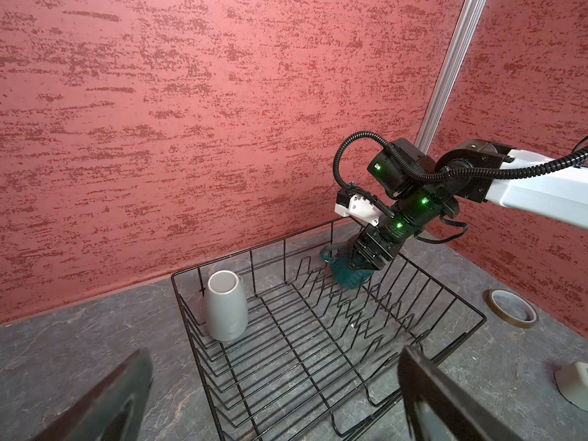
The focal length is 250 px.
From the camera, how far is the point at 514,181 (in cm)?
31.6

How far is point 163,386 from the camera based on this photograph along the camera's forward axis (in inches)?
15.74

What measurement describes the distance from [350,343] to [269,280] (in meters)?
0.219

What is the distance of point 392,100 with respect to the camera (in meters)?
0.703

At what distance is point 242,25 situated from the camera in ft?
1.373

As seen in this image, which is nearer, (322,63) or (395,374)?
(395,374)

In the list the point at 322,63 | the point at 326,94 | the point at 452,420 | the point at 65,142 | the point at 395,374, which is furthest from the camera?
the point at 326,94

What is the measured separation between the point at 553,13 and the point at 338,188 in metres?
0.560

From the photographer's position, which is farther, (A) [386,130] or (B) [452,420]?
(A) [386,130]

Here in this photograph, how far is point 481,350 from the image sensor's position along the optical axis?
537 millimetres

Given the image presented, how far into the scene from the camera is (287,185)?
2.155ft

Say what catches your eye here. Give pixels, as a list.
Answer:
- dish rack (251,250)

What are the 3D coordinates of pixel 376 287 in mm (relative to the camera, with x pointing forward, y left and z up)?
(634, -200, -153)

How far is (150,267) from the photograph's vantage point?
57.0 centimetres

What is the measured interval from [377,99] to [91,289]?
81.1 cm

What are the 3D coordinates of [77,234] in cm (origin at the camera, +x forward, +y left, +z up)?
(44.8, 42.0, -2.5)

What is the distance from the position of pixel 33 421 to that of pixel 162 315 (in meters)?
0.215

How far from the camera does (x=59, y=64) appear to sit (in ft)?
1.066
